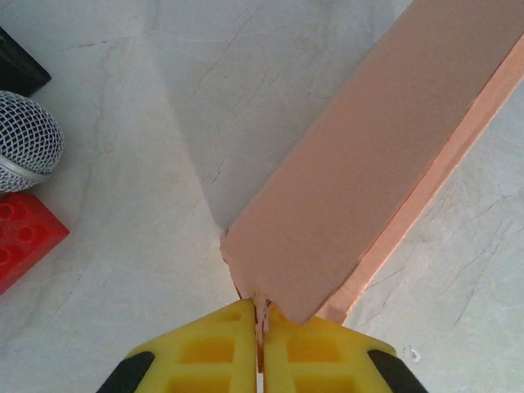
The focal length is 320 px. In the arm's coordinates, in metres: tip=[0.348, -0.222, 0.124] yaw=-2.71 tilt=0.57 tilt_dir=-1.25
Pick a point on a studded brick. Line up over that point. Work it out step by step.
Studded brick: at (20, 238)
Where the gripper would land: (246, 274)
Offset right in the image ≈ -0.119 m
Offset up in the image ≈ 0.023 m
Image right, in the arm's axes = (cos(yaw), sin(yaw)) = (cos(-2.71), sin(-2.71)) = (-0.908, -0.418)
Image up, in the arm's axes = (-sin(yaw), cos(yaw)) = (0.418, -0.908)
Move = offset right × image right + offset up × image up = -0.119 × (-0.908, -0.418) + 0.023 × (0.418, -0.908) = (0.118, 0.029) m
New position = tip + move = (0.348, -0.222) + (0.118, 0.029) = (0.466, -0.193) m
Length of the move = √(0.118² + 0.029²) = 0.122 m
Lined up to begin with (within 0.02 m)? 0.122 ≥ 0.02, so no
